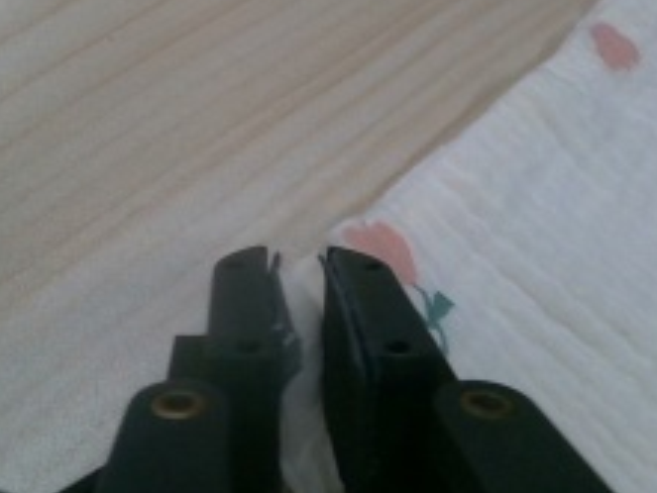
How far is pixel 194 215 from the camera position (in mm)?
121

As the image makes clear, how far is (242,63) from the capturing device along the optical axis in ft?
0.463

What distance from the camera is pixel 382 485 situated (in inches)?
2.99

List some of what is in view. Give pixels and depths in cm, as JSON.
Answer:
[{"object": "cloth", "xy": [646, 203], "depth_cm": 14.9}]

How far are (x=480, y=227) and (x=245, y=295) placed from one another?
0.175 feet

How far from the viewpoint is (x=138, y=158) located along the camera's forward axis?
12.3 centimetres

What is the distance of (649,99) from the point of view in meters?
0.172

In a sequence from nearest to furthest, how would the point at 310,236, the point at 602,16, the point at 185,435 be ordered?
the point at 185,435, the point at 310,236, the point at 602,16

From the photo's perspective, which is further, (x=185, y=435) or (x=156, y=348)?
(x=156, y=348)

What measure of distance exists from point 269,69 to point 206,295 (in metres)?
0.056

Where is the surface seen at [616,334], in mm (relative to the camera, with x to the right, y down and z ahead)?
(49, 15, 120)

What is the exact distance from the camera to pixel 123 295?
0.359ft

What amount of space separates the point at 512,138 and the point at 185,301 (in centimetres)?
8.3

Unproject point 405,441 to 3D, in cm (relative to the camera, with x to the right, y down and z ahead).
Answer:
(0.9, 2.2, 7.5)

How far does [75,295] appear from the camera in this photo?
107 mm

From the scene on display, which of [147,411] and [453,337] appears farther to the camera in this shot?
[453,337]

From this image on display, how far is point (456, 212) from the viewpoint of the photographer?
12.3 centimetres

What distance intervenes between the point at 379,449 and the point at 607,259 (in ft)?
0.263
